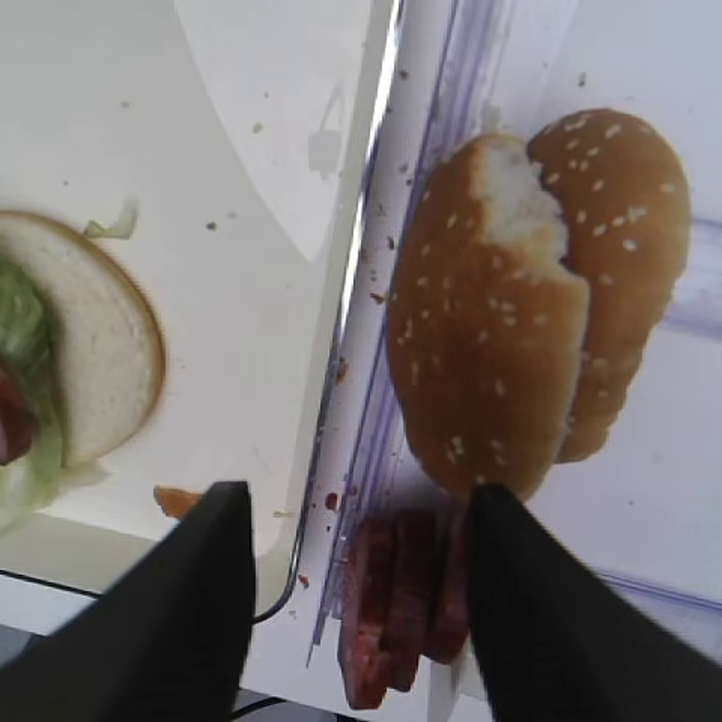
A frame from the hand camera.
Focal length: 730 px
Pushing the bun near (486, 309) from its left side in the image, would it travel toward the middle or the edge of the photo?
Answer:
the edge
To retreat from the bun, should a gripper at the image's centre head right or left in the picture?
Answer:
left
